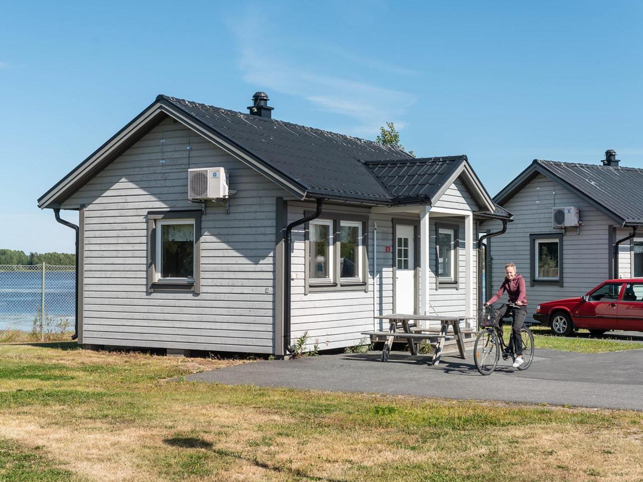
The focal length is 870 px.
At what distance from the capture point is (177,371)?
14.4m

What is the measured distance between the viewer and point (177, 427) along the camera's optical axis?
9.13m

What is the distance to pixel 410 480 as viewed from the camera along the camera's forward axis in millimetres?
6942

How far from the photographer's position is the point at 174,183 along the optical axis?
673 inches

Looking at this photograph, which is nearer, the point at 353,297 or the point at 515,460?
the point at 515,460

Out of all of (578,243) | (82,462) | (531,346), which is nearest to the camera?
(82,462)

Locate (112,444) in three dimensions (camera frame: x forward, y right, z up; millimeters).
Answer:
(8267, -1988, -1934)

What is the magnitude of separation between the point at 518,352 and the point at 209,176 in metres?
6.32

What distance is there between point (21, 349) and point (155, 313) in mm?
3393

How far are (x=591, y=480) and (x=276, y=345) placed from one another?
9.31 meters

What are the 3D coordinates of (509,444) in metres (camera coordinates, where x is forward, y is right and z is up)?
(8.22, 1.75, -1.90)

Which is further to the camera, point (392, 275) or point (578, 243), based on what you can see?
point (578, 243)

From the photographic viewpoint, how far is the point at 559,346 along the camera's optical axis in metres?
19.6

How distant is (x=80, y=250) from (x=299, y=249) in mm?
5089

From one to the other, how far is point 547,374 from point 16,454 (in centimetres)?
897

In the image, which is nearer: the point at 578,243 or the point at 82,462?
the point at 82,462

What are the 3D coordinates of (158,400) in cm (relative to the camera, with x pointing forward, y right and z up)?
(1110, -208, -203)

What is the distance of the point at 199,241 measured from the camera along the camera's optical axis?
16.7m

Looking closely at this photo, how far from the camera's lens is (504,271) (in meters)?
29.5

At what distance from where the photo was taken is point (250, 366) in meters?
14.9

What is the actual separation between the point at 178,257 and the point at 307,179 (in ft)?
10.6

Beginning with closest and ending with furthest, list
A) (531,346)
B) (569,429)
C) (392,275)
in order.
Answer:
1. (569,429)
2. (531,346)
3. (392,275)

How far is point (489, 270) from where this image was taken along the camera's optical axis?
29.3 meters
